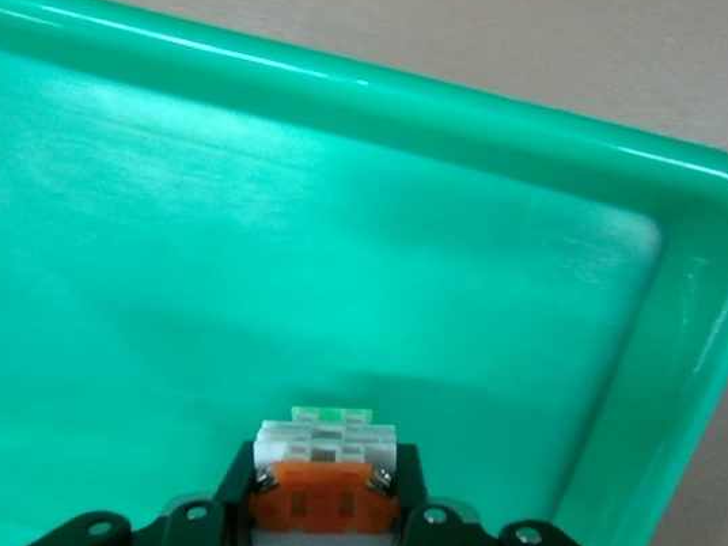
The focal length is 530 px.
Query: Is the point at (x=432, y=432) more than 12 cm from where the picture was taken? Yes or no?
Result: yes
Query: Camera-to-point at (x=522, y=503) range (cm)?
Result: 20.1
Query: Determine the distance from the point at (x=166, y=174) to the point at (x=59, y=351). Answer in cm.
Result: 8.4
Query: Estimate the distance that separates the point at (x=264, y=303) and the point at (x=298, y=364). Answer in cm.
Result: 2.6
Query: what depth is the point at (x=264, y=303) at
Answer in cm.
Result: 18.9
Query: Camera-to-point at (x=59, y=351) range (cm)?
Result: 20.1
